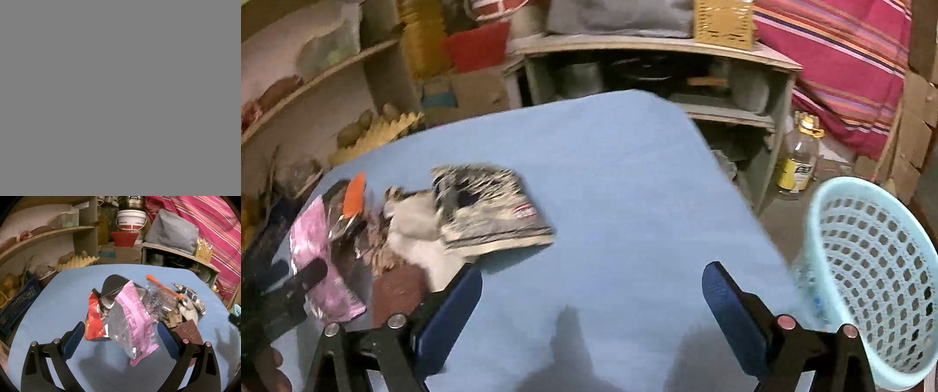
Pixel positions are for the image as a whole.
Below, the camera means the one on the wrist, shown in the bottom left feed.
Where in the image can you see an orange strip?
(169, 290)

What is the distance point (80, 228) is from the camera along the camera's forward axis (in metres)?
0.43

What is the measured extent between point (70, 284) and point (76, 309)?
0.13m

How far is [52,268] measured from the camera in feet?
1.37

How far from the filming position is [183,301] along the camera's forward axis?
0.490 ft

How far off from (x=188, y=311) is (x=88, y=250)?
0.78m

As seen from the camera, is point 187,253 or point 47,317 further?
point 187,253

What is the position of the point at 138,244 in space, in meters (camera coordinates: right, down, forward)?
(0.167, -0.491, 0.791)

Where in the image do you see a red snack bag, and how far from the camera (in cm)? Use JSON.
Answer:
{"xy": [94, 316], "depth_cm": 14.4}

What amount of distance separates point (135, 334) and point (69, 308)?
0.592ft

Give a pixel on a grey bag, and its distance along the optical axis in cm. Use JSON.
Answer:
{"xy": [173, 229], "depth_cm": 53.5}

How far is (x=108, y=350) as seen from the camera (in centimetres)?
13.4

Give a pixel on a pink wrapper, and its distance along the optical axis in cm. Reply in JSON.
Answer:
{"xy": [135, 322], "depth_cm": 9.9}

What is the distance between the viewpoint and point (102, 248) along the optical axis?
669 millimetres

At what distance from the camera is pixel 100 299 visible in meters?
0.15

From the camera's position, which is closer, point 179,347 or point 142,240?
point 179,347

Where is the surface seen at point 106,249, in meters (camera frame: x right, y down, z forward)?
(-0.114, -0.360, 0.663)

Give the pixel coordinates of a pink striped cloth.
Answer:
[210,218]

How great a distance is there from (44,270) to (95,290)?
46.4 centimetres

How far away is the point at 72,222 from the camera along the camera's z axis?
399 millimetres

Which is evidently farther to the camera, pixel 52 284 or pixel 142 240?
pixel 142 240

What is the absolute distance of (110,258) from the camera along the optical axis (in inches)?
27.05

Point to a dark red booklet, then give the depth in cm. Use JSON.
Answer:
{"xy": [188, 331], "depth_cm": 12.8}
